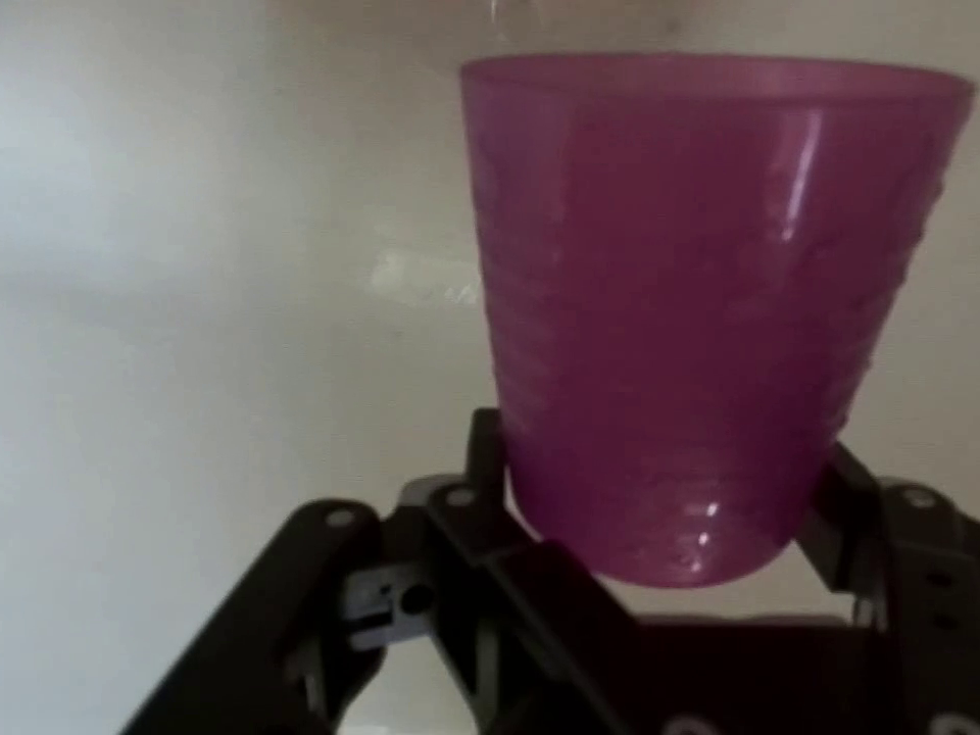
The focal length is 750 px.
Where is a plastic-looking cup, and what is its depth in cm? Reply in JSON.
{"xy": [709, 187], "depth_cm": 8.7}
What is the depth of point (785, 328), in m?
0.097
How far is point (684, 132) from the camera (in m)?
0.085
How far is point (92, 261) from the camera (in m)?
0.213
